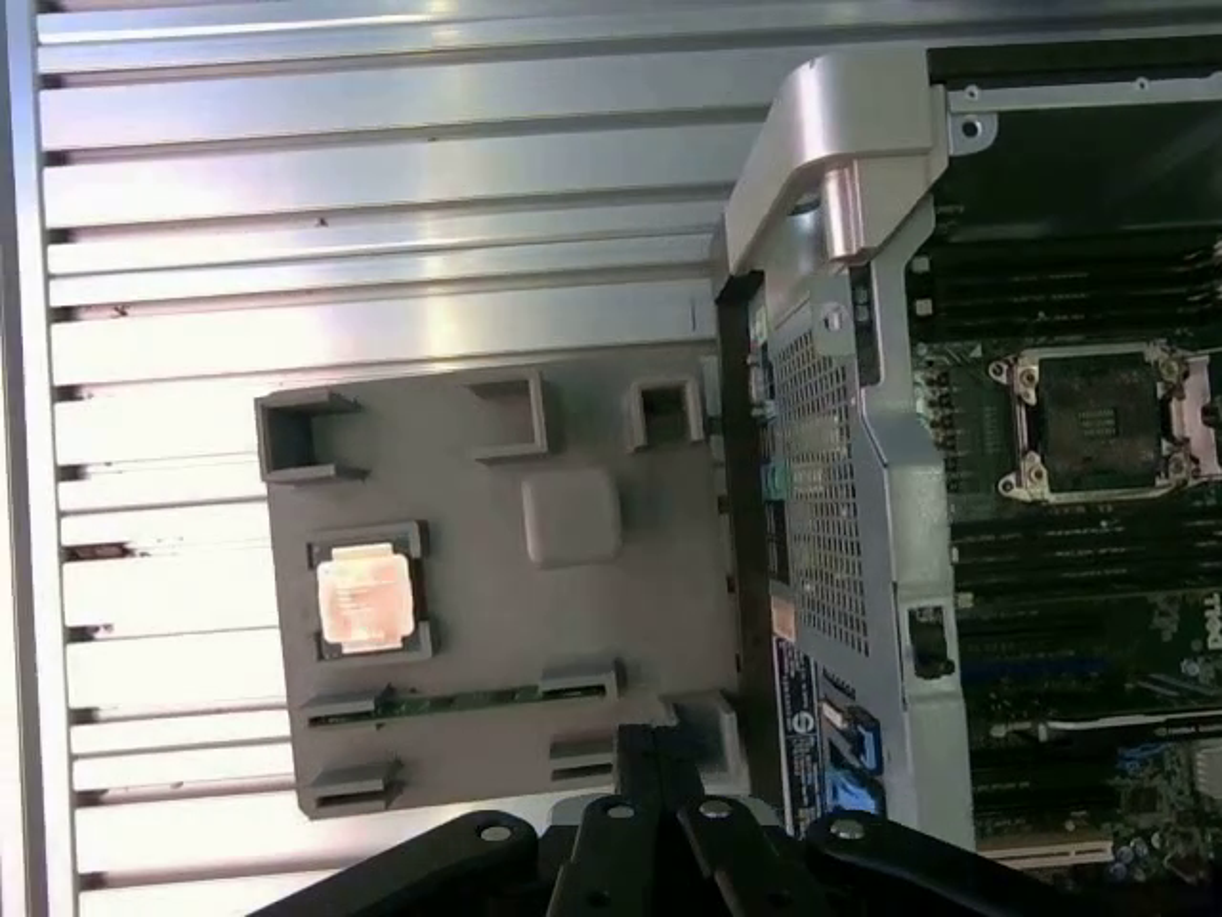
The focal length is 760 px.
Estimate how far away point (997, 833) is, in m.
0.350
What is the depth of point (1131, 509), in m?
0.362
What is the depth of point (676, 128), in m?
0.384
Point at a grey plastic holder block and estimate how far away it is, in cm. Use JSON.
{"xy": [566, 629], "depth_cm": 36.6}
